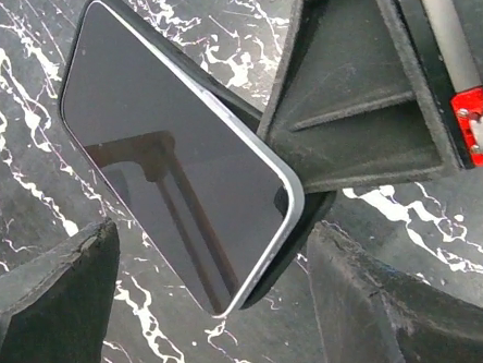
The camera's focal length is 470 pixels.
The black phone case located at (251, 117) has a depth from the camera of 17 cm.
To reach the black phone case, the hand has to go right.
